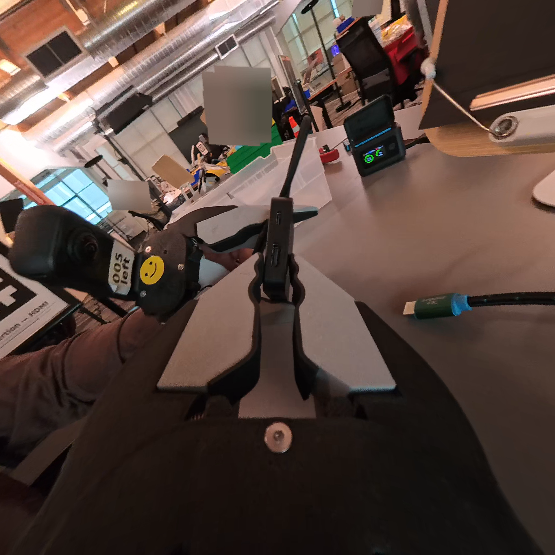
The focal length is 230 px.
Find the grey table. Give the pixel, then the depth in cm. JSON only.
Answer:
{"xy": [450, 240], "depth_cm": 21.6}

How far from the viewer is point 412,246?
235 millimetres

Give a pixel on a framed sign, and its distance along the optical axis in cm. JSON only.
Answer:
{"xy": [18, 315], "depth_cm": 58.6}

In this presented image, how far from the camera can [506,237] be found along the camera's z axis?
0.189 m

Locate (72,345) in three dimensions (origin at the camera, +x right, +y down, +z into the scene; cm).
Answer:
(-28.0, 9.3, 31.8)

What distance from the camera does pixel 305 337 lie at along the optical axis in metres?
0.079

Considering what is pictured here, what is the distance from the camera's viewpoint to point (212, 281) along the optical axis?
0.788 ft

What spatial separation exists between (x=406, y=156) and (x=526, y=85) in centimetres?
28.1

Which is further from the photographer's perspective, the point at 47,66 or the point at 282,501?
the point at 47,66

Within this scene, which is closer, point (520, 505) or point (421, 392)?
point (421, 392)

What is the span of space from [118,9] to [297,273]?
509.1cm

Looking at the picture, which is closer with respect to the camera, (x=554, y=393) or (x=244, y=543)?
(x=244, y=543)

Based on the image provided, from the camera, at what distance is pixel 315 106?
383.9cm

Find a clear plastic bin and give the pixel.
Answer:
(300, 180)

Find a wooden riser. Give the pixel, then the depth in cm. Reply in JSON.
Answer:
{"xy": [465, 144], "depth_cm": 17.0}

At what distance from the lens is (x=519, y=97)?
131 mm

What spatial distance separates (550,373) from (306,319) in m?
0.141

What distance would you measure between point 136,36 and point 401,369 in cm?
529.8

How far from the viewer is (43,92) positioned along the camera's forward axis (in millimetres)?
3194

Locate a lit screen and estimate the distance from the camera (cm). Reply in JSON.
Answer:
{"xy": [375, 150], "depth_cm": 37.6}

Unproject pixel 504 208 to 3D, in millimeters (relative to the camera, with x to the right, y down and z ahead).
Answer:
(205, -62, 210)

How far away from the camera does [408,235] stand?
0.250m
